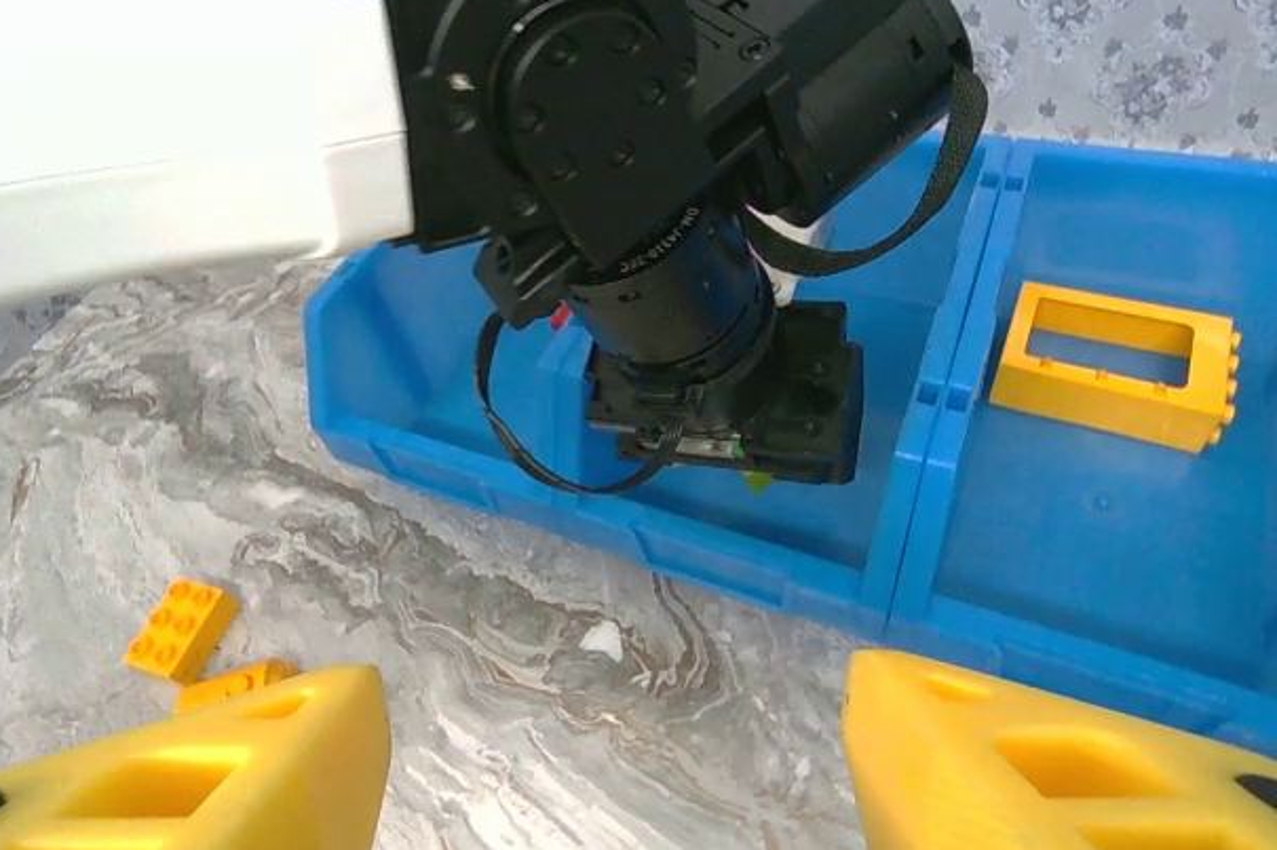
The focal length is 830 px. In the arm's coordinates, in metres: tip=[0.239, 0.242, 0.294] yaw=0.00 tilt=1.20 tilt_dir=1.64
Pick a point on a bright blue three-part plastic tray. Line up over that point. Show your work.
Bright blue three-part plastic tray: at (1088, 564)
Going straight down, the gripper lands: below the image
Offset right in the image: about 0.164 m
Offset up in the image: about 0.152 m
Image right, in the arm's axes = (cos(yaw), sin(yaw)) = (cos(0.00), sin(0.00)) = (1.000, 0.000)
Image up, in the arm's axes = (-sin(yaw), cos(yaw)) = (0.000, 1.000)
Move = offset right * image right + offset up * image up = 0.164 * (1.000, 0.000) + 0.152 * (0.000, 1.000) = (0.164, 0.152) m
Goal = tip + move = (0.239, 0.242) + (0.164, 0.152) = (0.403, 0.394) m
Distance to move = sqrt(0.164^2 + 0.152^2) = 0.224 m
Lined up to begin with (within 0.02 m)? 0.224 >= 0.02, so no
